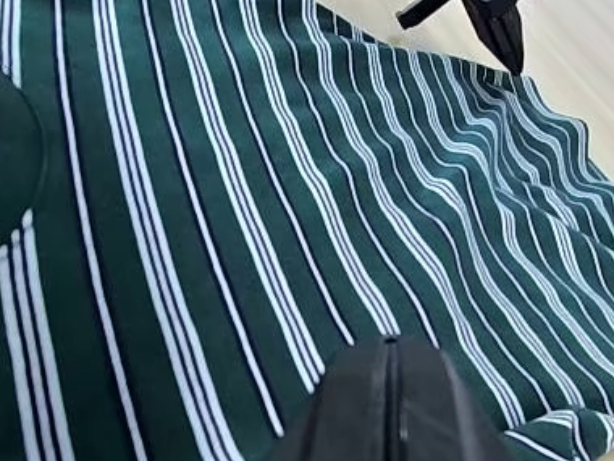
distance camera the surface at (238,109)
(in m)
Looking through the camera, the surface at (238,109) is about 0.28 meters away.
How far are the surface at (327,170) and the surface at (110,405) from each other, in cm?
The direct distance between the surface at (327,170) and the surface at (110,405) works out to 16 centimeters.
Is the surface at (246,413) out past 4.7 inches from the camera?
Yep.
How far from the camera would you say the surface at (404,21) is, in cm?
The camera is separated from the surface at (404,21) by 42 centimeters.
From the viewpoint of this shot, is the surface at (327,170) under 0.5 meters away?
Yep.
